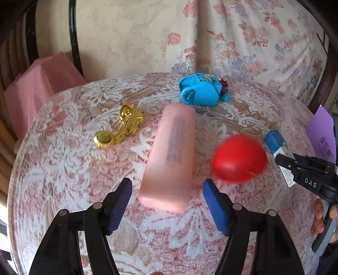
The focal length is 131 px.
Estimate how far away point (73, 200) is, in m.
0.119
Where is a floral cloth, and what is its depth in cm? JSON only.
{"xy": [63, 169], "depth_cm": 14.1}
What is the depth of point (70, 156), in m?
0.155
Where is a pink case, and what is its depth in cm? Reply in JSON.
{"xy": [169, 163], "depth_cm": 12.6}
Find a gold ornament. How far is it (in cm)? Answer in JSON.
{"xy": [120, 129], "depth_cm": 18.9}
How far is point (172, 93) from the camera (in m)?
0.263
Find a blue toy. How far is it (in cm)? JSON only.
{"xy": [198, 92], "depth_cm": 21.6}
